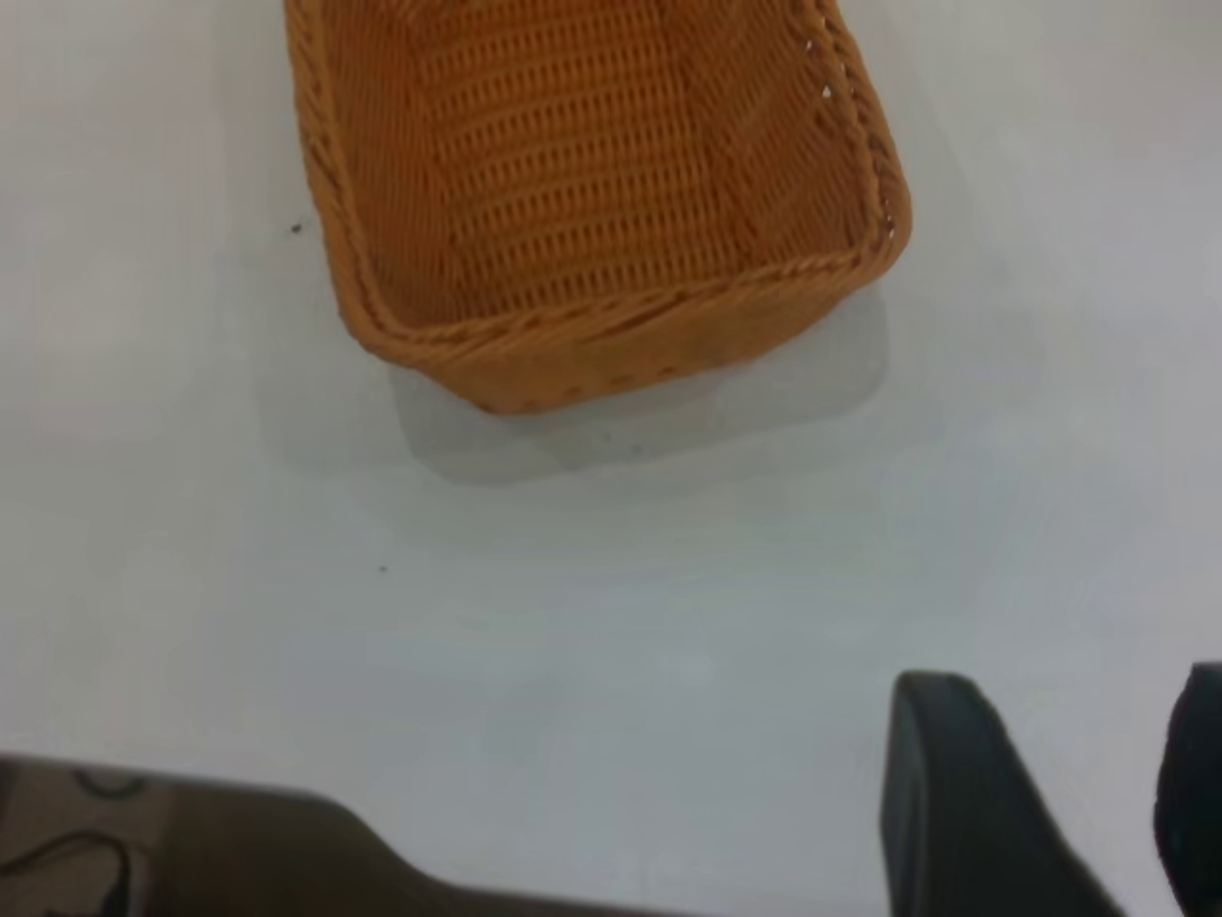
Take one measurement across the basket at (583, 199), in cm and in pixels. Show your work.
True size ~ 20.5 cm
Edge pixels: (319, 206), (909, 206)
Apparent size = 909 - 319 = 590 px
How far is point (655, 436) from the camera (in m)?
0.472
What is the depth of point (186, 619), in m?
0.450
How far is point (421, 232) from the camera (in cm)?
47.7
